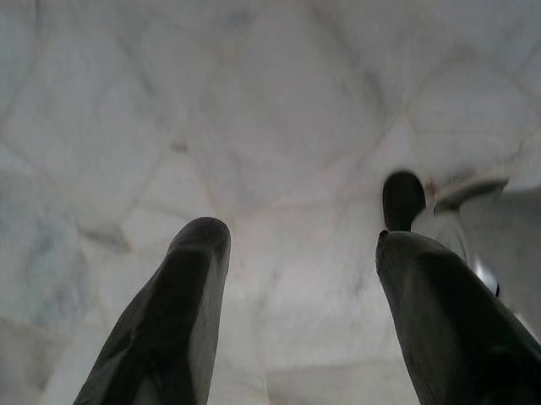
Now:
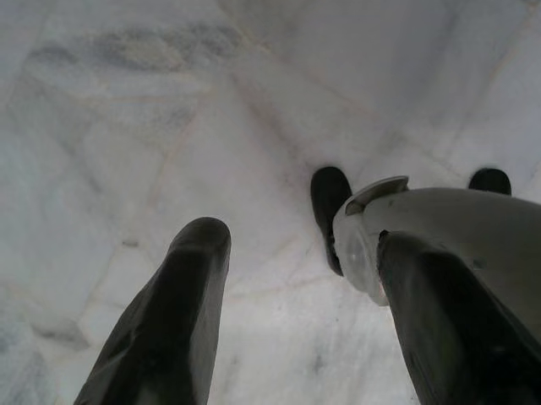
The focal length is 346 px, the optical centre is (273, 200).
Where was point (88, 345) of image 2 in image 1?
[129, 249]
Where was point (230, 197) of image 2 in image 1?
[284, 104]
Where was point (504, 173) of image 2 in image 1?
out of view
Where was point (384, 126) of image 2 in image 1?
[453, 35]
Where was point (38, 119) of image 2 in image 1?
[97, 14]
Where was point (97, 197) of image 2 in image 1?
[150, 98]
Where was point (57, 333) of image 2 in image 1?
[100, 235]
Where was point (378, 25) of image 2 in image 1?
out of view
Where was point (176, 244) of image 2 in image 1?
on the gripper
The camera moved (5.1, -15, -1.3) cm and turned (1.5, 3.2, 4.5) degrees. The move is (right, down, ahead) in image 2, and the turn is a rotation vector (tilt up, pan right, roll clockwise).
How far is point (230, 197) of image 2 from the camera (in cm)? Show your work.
In image 1: (284, 104)
Lens distortion: small
Without the rotation = (284, 104) rotated by (-1.5, -3.2, -4.5) degrees = (258, 114)
Shift in y = 114 - 197 = -83 px
Pixels from centre = 114 - 200 = -86 px
Depth = (focal length * move down - pixels from centre * move ahead) / shift = (346 * (-15) - (-86) * (-1.3)) / (-83) = (-5190 - 111.8) / (-83) = -5301.8 / (-83) = 63.9 cm
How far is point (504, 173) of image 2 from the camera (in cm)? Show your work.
In image 1: out of view, so can't triangulate
Estimated depth ≈ 59.9 cm
